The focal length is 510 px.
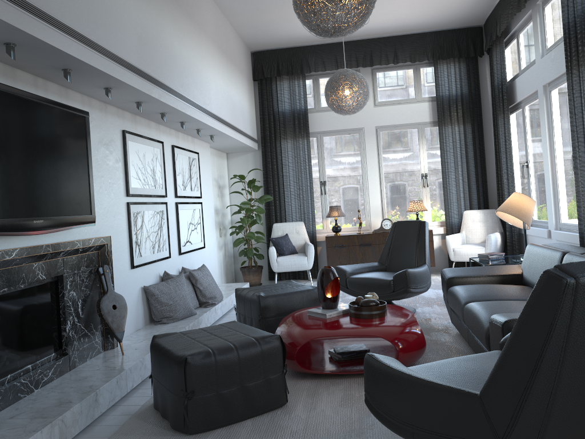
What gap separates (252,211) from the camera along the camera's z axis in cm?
654

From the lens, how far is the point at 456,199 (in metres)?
6.89

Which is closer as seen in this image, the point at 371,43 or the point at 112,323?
the point at 112,323

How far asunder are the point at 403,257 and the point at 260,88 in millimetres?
3587

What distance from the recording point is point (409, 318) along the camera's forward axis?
126 inches

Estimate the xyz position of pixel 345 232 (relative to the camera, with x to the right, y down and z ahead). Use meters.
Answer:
(0.75, 0.48, 7.21)

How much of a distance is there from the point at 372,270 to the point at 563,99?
8.00ft

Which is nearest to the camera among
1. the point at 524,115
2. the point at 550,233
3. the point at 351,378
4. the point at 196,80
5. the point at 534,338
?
the point at 534,338

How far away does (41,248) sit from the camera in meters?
2.75

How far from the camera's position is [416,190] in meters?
7.10

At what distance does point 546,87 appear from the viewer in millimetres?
5156

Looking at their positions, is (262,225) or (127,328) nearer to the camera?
(127,328)

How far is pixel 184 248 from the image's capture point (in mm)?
5084

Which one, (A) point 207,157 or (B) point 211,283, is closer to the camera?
(B) point 211,283

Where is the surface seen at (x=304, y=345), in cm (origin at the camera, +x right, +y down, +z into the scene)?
(8, 105, 364)

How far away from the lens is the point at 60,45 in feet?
8.24

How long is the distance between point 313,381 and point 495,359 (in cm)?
124

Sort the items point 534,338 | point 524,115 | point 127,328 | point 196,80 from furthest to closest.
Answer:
point 524,115 > point 196,80 > point 127,328 > point 534,338

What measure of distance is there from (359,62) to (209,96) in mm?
2763

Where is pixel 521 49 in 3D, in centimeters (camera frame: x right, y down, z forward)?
(266, -173, 586)

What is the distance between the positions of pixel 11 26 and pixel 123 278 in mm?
2113

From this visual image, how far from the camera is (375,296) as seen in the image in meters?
3.28

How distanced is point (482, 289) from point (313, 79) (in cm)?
455
